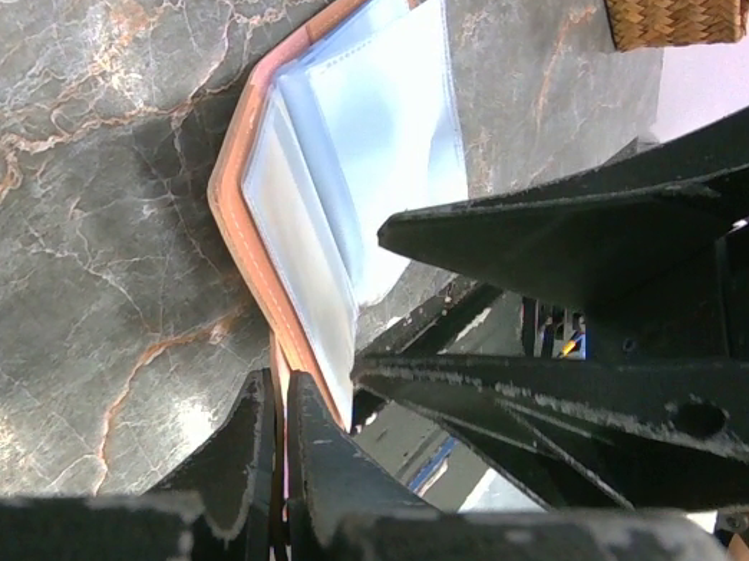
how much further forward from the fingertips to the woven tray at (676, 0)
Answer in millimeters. 333
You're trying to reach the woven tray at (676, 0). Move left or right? right
